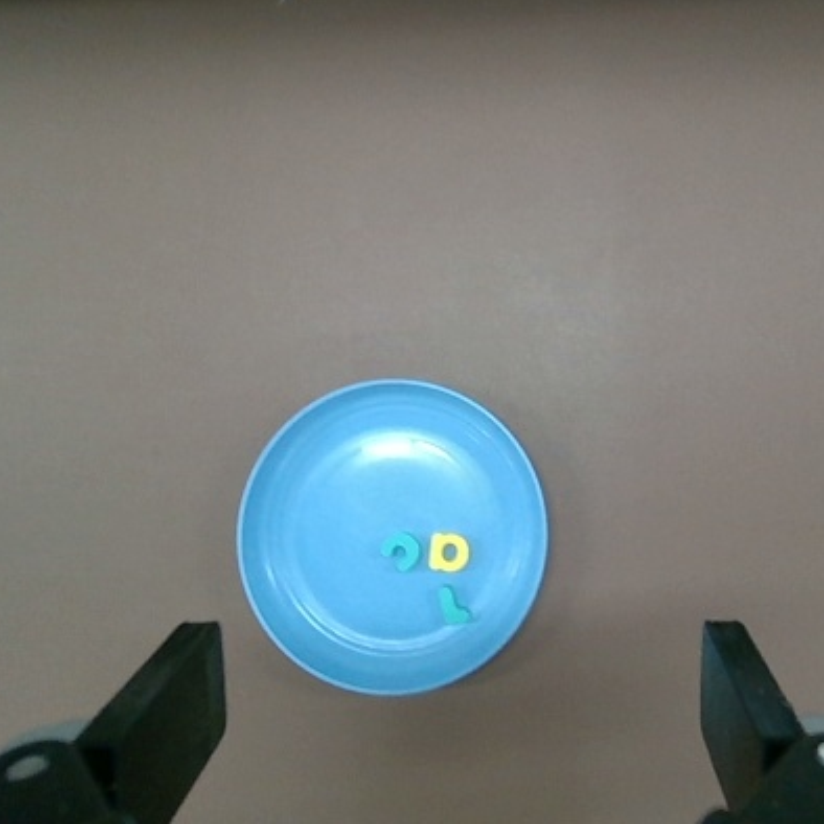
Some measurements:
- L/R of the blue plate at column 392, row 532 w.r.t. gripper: Left.
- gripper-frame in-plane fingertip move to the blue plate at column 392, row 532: Left 7.3 cm, then down 10.3 cm.
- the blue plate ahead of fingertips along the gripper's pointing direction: 36.3 cm.
